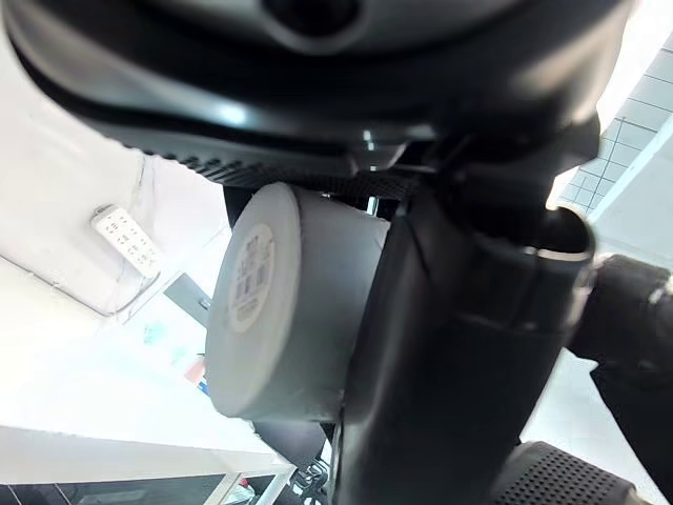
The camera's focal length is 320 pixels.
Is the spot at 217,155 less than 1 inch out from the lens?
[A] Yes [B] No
B
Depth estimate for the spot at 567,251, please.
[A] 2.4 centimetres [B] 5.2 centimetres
B
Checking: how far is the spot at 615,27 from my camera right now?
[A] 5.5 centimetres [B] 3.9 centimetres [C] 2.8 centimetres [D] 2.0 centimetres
B
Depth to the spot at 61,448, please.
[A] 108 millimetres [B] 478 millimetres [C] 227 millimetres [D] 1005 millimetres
C
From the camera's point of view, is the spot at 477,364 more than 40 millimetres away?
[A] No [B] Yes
B
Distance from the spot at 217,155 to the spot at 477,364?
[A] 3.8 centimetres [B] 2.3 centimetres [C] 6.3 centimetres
C
